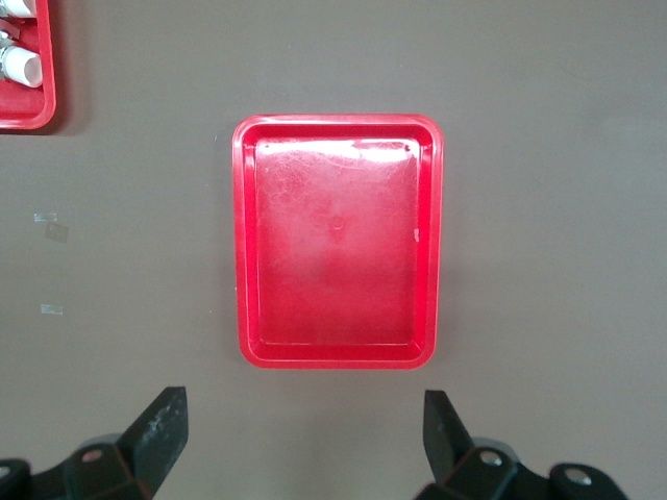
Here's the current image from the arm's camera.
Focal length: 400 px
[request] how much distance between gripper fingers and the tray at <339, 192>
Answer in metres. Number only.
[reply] 0.402
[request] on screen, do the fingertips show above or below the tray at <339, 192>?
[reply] below
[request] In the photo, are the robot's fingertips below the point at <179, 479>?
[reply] no
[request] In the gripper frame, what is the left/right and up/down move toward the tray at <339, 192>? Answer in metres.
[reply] right: 0.018, then up: 0.095
